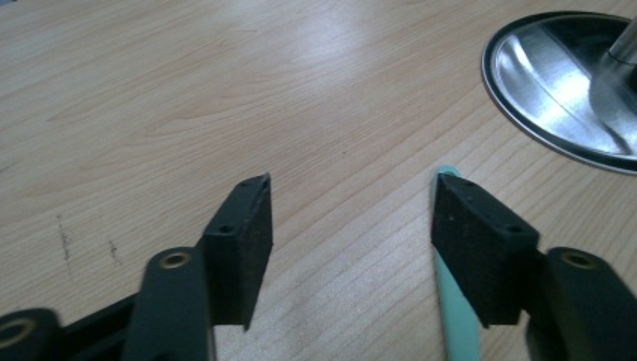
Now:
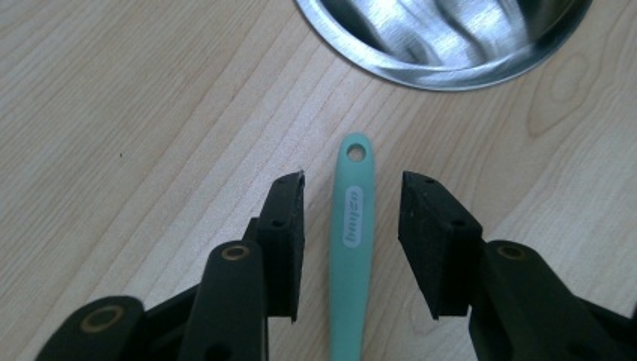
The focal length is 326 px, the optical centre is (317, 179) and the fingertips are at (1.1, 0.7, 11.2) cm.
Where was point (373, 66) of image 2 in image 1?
[549, 142]
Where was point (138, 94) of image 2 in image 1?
[367, 120]
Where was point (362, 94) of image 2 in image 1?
[542, 158]
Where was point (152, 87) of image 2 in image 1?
[377, 119]
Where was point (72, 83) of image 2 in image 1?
[324, 105]
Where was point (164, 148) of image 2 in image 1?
[377, 156]
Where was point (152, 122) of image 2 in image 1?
[372, 138]
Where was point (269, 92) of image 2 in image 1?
[465, 140]
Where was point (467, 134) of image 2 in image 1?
out of view
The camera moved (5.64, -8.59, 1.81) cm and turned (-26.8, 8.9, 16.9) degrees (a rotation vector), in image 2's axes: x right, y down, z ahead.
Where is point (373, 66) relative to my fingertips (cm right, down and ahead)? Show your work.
Same point in image 1: (549, 142)
Lens distortion: small
Without the rotation = (549, 142) rotated by (26.8, -8.9, -16.9) degrees = (476, -93)
Shift in y = -93 - 66 = -159 px
Pixels from centre = -93 - 179 = -272 px
Depth = (focal length * move down - pixels from centre * move ahead) / shift = (326 * (-8.59) - (-272) * 1.81) / (-159) = (-2800.34 - (-492.32)) / (-159) = -2308.02 / (-159) = 14.5 cm
Right of the camera = (x - centre x) * depth / focal length = (373 - 317) * 14.5 / 326 = 2.5 cm
Down from the camera = (y - centre y) * depth / focal length = (66 - 179) * 14.5 / 326 = -5.0 cm
From the fingertips = (right, down, depth) - fingertips = (2.5, -5.0, 14.5) - (1.1, 0.7, 11.2) = (1.4, -5.7, 3.3) cm
If I closed now, would that point be between the fingertips? no
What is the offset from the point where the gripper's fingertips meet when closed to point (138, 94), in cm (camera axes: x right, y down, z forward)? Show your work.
Same point in image 1: (367, 120)
Lens distortion: small
Without the rotation = (367, 120) rotated by (26.8, -8.9, -16.9) degrees = (271, -72)
Shift in y = -72 - 94 = -166 px
Pixels from centre = -72 - 179 = -251 px
Depth = (focal length * move down - pixels from centre * move ahead) / shift = (326 * (-8.59) - (-251) * 1.81) / (-166) = (-2800.34 - (-454.31)) / (-166) = -2346.03 / (-166) = 14.1 cm
Right of the camera = (x - centre x) * depth / focal length = (138 - 317) * 14.1 / 326 = -7.7 cm
Down from the camera = (y - centre y) * depth / focal length = (94 - 179) * 14.1 / 326 = -3.7 cm
From the fingertips = (right, down, depth) - fingertips = (-7.7, -3.7, 14.1) - (1.1, 0.7, 11.2) = (-8.8, -4.4, 2.9) cm
If I closed now, would that point be between the fingertips? no
